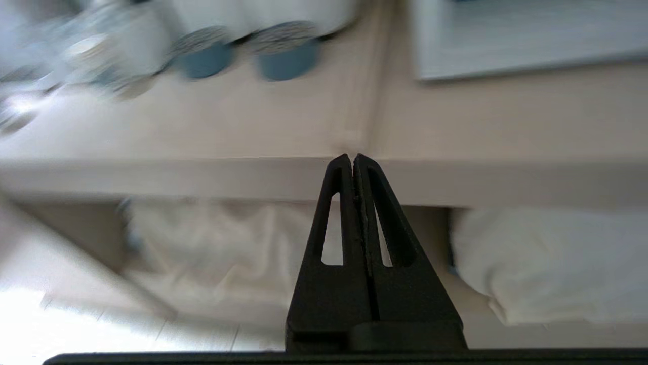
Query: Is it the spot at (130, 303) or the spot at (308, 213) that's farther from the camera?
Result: The spot at (130, 303)
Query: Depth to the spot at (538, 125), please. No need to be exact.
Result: 0.37 m
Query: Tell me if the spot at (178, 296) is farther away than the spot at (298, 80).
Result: Yes
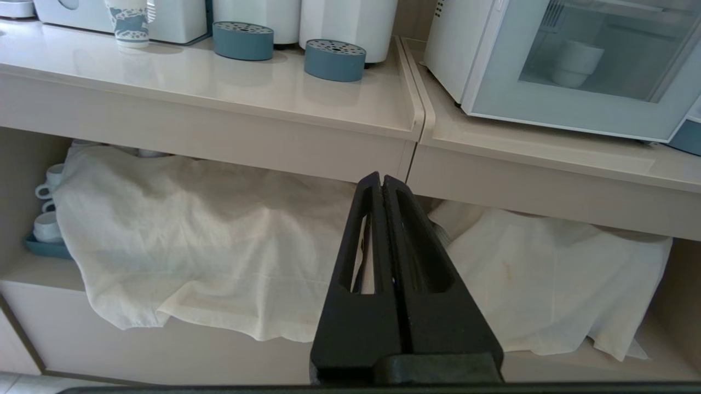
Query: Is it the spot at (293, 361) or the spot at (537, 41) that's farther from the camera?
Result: The spot at (293, 361)
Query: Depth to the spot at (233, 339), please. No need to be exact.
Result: 0.84 m
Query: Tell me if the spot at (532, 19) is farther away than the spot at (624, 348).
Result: No
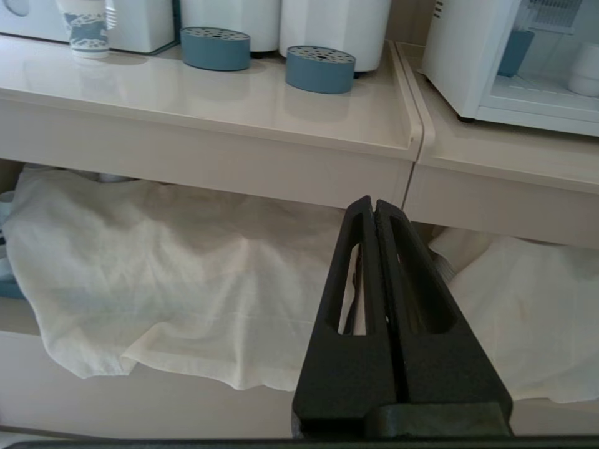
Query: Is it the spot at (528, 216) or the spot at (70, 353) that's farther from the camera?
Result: The spot at (70, 353)
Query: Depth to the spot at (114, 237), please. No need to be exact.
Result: 0.83 m
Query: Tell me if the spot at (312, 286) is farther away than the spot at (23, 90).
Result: Yes
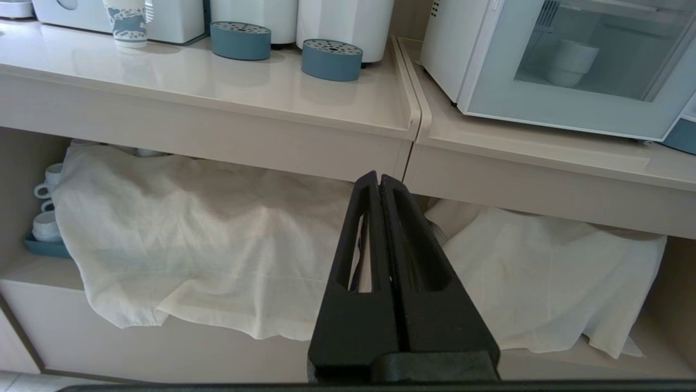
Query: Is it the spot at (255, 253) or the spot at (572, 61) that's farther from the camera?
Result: The spot at (255, 253)
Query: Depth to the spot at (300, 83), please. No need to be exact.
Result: 0.63 m
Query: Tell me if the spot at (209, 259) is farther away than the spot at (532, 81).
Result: Yes
